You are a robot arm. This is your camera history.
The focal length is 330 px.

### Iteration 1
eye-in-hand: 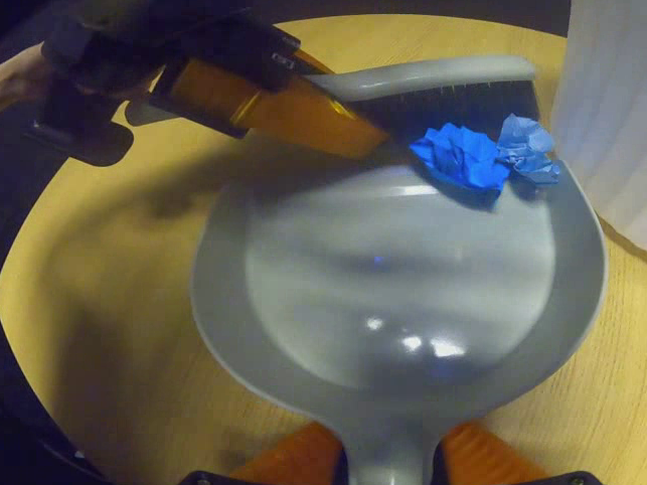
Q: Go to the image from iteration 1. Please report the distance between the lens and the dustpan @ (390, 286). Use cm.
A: 17.3
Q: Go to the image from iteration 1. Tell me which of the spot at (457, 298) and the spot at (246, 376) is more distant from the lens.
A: spot at (457, 298)

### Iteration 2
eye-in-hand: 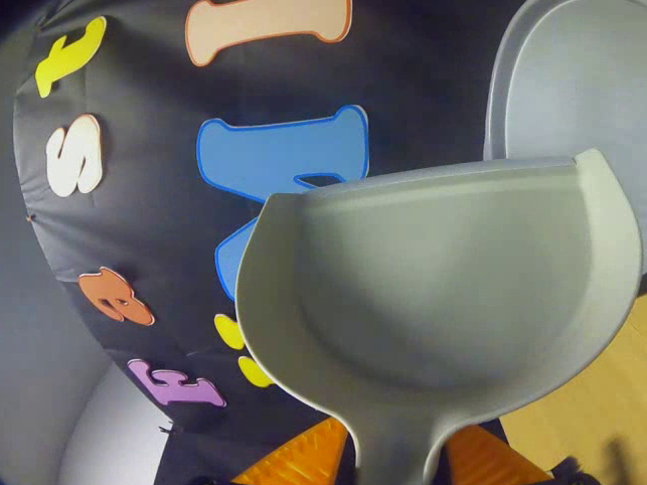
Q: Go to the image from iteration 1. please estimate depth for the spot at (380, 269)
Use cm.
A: 18.0

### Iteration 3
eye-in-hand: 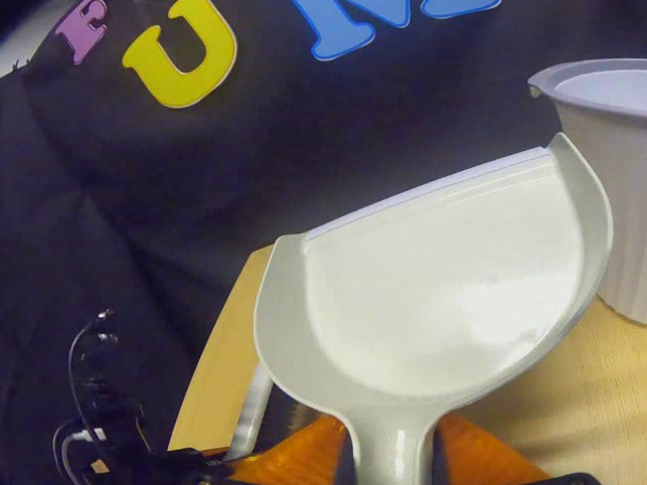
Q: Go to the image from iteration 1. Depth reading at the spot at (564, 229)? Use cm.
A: 14.2
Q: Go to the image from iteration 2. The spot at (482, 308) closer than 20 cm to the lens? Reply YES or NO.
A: YES
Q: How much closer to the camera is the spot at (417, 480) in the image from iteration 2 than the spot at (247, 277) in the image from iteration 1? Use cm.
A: 11.5
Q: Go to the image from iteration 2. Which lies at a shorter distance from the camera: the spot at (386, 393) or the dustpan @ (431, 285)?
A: spot at (386, 393)
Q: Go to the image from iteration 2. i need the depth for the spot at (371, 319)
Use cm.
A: 16.2
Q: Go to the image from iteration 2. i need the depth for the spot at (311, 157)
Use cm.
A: 55.9
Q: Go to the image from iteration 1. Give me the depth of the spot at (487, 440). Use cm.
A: 8.8
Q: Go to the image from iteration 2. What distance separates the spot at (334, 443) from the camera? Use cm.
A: 9.8
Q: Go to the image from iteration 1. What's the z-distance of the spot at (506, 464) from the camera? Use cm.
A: 6.9
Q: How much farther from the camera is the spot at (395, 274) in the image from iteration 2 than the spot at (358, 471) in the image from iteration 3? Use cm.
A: 8.2
